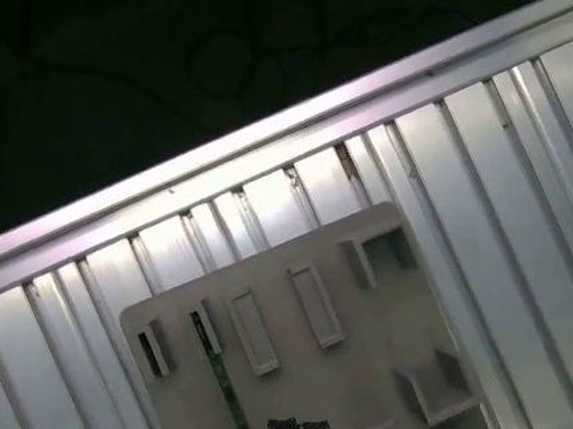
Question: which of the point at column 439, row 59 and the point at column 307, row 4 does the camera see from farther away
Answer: Looking at the point at column 439, row 59 and the point at column 307, row 4, the one further back is the point at column 307, row 4.

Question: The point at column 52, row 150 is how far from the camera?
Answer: The camera is separated from the point at column 52, row 150 by 1170 millimetres.

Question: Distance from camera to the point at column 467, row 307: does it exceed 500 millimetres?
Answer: no

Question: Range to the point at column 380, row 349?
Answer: The z-distance from the camera to the point at column 380, row 349 is 359 millimetres.

